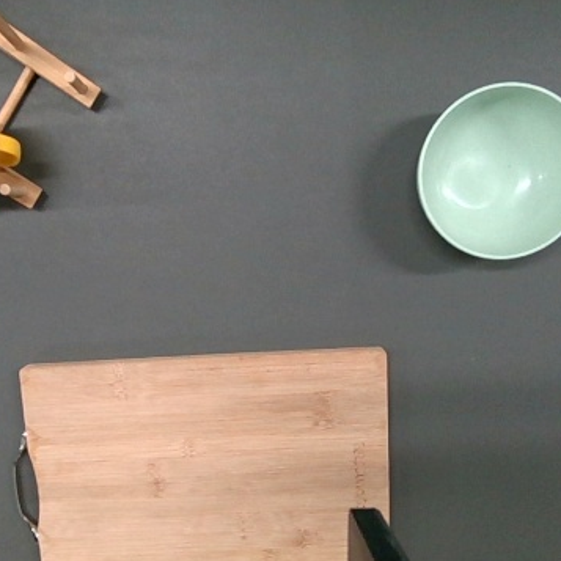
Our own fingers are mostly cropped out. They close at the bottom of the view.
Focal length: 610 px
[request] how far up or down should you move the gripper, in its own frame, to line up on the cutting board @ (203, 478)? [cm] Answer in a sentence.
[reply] In the gripper frame, the vertical correction needed to align with the cutting board @ (203, 478) is 11.8 cm down.
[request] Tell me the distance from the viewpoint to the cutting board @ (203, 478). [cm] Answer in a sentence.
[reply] From the lens, the cutting board is about 56.0 cm away.
